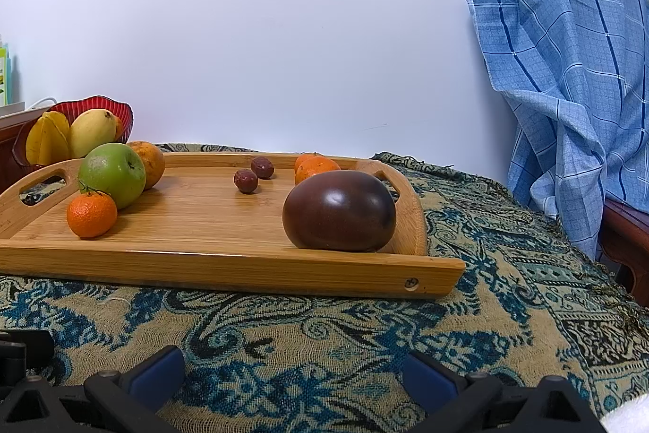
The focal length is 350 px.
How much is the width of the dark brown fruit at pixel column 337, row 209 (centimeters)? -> 4.5 cm
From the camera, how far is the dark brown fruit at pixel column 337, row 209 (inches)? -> 7.2 in
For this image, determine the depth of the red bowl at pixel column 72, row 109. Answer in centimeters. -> 52.9 cm
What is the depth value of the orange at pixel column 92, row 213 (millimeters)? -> 219 mm
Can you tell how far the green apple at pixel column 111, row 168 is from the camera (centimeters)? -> 24.0 cm
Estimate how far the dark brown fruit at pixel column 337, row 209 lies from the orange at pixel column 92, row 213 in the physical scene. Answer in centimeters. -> 17.0 cm
